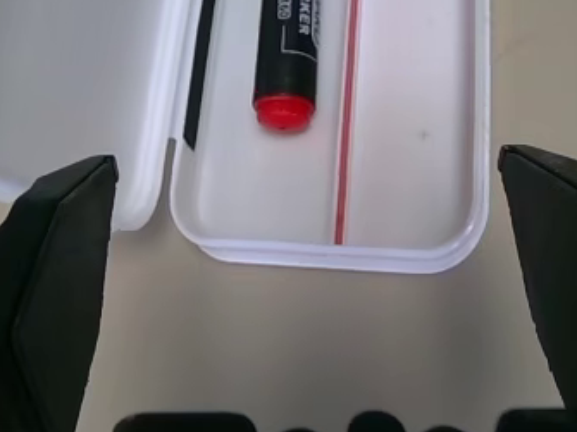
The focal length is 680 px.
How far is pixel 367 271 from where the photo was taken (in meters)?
0.183

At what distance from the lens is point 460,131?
187 mm

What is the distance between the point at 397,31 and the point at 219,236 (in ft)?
0.261

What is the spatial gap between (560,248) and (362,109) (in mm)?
100

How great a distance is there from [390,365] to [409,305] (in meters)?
0.016

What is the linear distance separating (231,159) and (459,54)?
7.2 centimetres

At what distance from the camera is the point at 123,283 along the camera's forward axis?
0.646ft

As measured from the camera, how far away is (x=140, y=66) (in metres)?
0.190

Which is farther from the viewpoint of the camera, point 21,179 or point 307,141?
point 307,141

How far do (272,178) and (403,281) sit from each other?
4.6cm

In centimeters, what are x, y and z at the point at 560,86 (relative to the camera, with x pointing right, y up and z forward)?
(7.4, 3.6, 18.7)

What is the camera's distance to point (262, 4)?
201 mm

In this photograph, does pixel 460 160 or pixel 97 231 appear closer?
pixel 97 231

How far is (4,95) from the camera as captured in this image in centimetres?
14.3

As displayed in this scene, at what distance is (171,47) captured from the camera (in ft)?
0.656

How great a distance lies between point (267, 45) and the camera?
194 mm

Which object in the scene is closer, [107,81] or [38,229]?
[38,229]

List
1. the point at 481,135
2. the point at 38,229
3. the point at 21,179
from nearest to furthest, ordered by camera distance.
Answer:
1. the point at 38,229
2. the point at 21,179
3. the point at 481,135

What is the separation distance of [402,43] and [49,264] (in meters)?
0.137

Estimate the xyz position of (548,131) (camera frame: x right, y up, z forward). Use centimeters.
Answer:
(7.0, 2.3, 18.4)

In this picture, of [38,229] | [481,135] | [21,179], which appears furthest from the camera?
[481,135]

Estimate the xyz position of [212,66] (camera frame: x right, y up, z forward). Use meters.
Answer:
(-0.024, 0.047, 0.208)

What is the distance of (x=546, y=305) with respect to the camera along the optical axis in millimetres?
107
